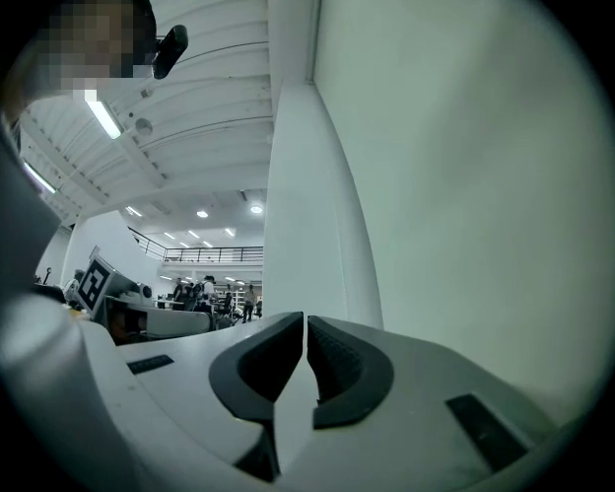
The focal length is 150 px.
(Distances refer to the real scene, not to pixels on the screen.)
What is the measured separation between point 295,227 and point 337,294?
162 millimetres

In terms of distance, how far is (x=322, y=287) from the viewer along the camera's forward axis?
0.908 feet

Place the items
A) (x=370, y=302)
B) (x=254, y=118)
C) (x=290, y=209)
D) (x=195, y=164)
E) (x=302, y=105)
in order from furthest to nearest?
(x=195, y=164), (x=254, y=118), (x=302, y=105), (x=290, y=209), (x=370, y=302)

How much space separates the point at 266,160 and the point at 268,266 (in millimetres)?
1755

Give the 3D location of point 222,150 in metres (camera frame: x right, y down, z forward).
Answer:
(-0.971, -1.089, 1.375)

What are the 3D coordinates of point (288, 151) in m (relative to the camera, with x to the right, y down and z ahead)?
(-0.058, -0.286, 0.401)

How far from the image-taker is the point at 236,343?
6.4 centimetres

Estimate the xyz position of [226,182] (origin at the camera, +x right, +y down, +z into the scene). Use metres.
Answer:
(-1.021, -0.791, 1.641)

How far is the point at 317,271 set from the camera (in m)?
0.29

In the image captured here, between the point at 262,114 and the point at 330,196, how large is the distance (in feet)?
4.63

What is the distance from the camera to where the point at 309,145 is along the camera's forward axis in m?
0.41

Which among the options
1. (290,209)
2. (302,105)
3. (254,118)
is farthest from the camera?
(254,118)

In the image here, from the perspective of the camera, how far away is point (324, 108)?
517 mm

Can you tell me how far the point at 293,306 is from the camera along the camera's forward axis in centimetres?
26.3

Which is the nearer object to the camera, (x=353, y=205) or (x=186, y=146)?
(x=353, y=205)

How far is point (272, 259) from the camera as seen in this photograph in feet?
0.95

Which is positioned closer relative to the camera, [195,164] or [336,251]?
[336,251]

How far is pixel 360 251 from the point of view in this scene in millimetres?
304

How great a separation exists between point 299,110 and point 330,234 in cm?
59.2

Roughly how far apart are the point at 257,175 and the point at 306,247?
5.725ft

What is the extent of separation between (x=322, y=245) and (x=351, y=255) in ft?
0.21

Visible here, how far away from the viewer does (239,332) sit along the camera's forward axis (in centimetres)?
7.5

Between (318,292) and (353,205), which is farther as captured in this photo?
(353,205)
